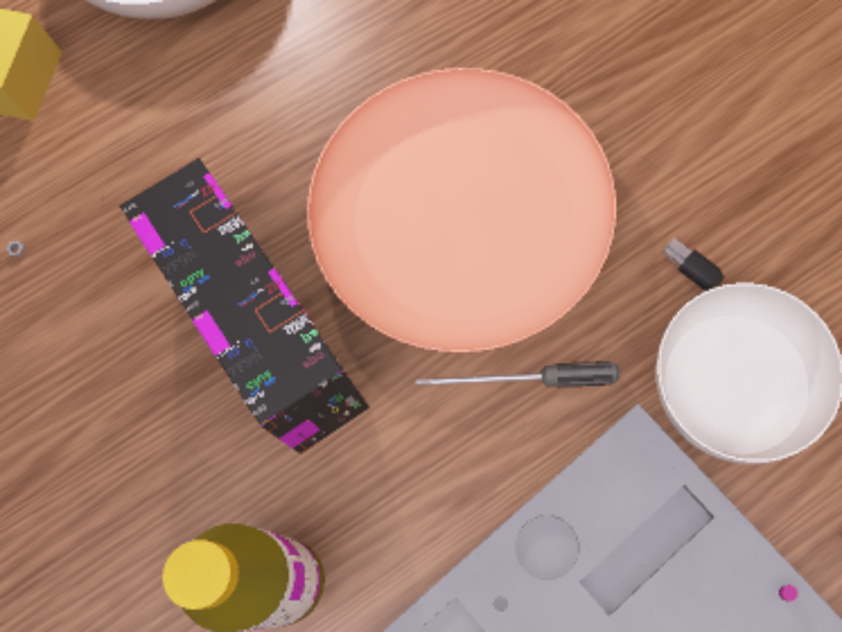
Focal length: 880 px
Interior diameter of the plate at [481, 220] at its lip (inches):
7.9
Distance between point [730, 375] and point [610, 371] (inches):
3.1
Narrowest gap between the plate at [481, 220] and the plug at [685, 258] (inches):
1.5
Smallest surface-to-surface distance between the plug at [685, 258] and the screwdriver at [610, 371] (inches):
3.1
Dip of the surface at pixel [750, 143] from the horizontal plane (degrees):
0
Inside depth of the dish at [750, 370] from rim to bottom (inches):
1.3
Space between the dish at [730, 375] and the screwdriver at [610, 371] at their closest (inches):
0.9
